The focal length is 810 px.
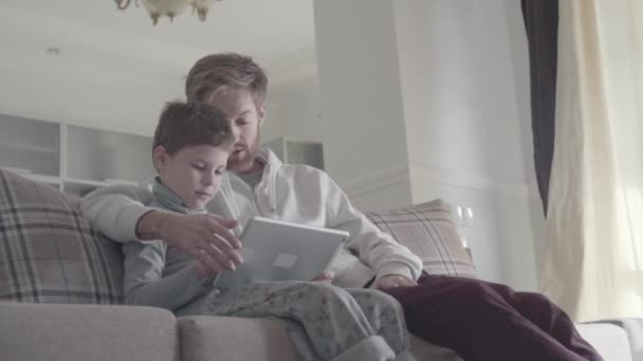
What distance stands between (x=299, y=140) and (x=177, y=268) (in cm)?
474

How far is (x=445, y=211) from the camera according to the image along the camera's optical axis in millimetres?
2080

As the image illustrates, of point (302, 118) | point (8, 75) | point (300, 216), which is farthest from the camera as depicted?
point (302, 118)

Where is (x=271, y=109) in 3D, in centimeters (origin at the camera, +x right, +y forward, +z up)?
(-38, 612, 54)

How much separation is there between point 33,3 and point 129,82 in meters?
1.09

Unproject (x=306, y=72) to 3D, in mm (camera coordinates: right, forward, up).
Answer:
(-106, 5629, 753)

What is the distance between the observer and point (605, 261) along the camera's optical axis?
290 cm

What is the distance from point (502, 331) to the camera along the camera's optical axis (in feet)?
3.68

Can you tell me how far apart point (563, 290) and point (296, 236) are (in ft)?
6.27

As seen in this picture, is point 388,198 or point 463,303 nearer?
point 463,303

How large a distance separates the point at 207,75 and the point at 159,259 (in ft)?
1.68

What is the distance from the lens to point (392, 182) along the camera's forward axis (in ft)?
10.4

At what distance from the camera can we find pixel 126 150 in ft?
18.3

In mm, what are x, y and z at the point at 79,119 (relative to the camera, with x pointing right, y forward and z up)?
(-1603, 5379, 403)

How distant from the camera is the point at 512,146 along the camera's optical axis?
3.49 meters

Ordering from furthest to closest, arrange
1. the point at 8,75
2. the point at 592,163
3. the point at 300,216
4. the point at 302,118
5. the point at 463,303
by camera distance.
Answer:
the point at 302,118 > the point at 8,75 > the point at 592,163 > the point at 300,216 > the point at 463,303

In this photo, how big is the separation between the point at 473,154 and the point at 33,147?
10.0 feet

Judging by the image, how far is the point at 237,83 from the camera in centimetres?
173

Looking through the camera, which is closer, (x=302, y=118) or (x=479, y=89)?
(x=479, y=89)

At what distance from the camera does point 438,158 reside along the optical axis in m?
3.23

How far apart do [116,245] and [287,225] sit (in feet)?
1.06

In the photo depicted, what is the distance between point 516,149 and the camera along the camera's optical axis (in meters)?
3.49

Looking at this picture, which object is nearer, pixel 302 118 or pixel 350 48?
pixel 350 48
